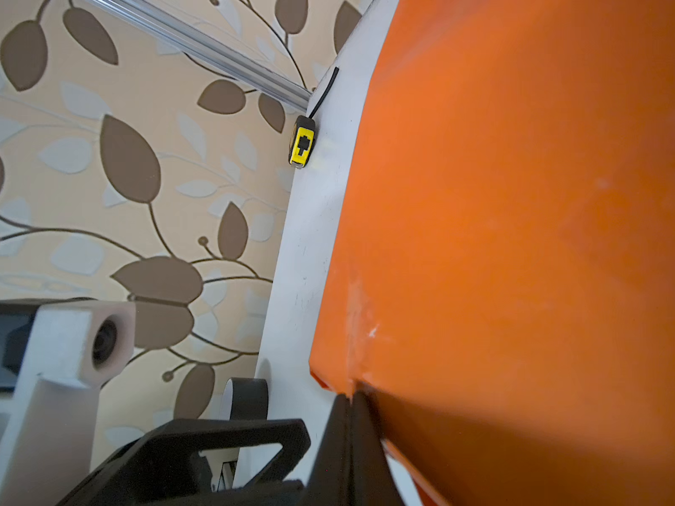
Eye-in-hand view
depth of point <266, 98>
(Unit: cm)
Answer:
65.9 centimeters.
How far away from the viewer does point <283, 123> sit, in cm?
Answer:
67.4 centimeters.
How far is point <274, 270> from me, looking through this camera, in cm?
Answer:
63.4 centimeters.
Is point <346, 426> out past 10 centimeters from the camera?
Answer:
No.
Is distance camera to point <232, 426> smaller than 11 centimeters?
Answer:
No.
